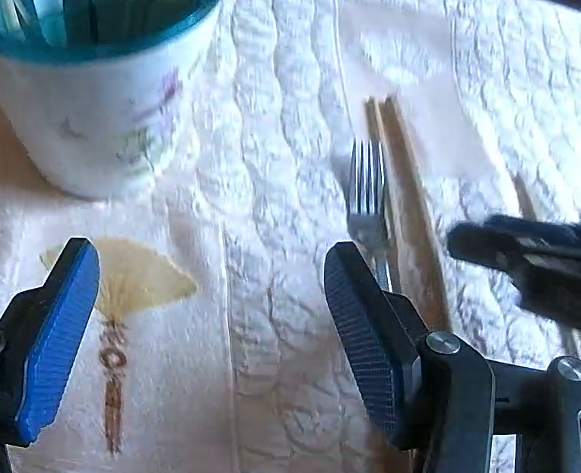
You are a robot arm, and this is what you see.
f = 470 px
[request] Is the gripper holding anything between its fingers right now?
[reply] No, nothing between them
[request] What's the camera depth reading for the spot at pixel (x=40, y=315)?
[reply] approx. 0.081 metres
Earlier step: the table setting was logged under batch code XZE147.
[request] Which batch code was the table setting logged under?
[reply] It was logged under batch code XZE147.
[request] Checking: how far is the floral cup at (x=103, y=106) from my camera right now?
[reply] approx. 0.158 metres
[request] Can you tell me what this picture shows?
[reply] A gripper with blue-padded fingers is above a pale quilted cloth where a fork and wooden sticks lie near a white container with a floral pattern and a teal inside.
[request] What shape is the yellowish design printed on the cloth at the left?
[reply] It is shaped like an open fan.
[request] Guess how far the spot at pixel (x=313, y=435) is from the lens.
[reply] approx. 0.199 metres
